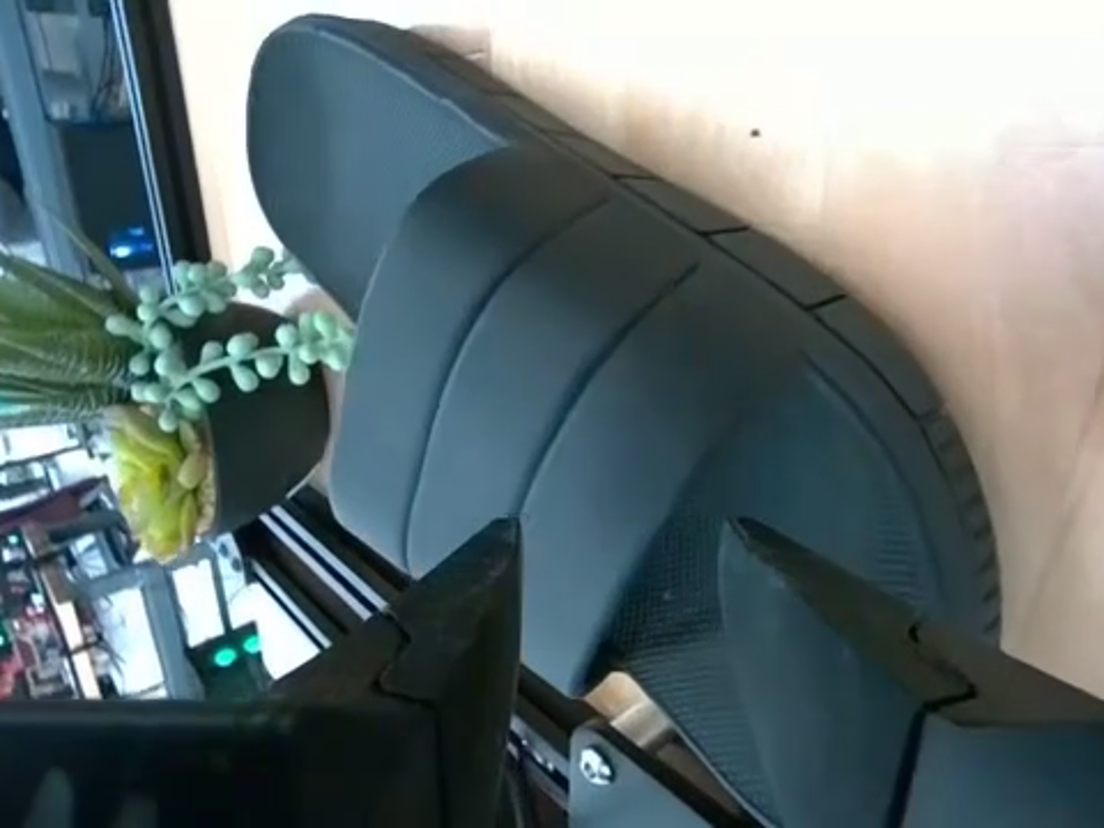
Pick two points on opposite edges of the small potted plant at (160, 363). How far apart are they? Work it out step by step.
Actual size ≈ 14.3 cm
Edge pixels: (8, 253), (310, 471)
Apparent size = √((310 − 8)² + (471 − 253)²) = 372 px
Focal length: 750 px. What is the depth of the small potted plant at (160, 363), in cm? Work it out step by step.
Distance from the camera = focal length × actual size / apparent size = 750 × 14.3 / 372 = 28.8 cm
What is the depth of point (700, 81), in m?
0.147
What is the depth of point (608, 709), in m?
0.215
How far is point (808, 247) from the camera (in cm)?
13.9
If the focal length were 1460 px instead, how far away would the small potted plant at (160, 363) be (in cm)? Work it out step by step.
Distance from the camera = focal length × actual size / apparent size = 1460 × 14.3 / 372 = 56.1 cm
